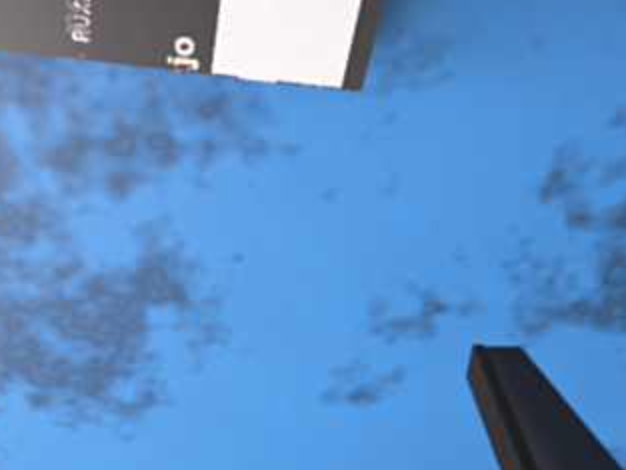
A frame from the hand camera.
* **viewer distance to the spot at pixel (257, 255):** 9.1 in
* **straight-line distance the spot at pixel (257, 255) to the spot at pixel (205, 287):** 0.9 in
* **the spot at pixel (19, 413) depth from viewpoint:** 10.2 in
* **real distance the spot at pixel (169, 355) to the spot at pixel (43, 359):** 1.8 in
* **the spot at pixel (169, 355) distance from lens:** 9.9 in
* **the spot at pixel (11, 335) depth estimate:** 9.3 in
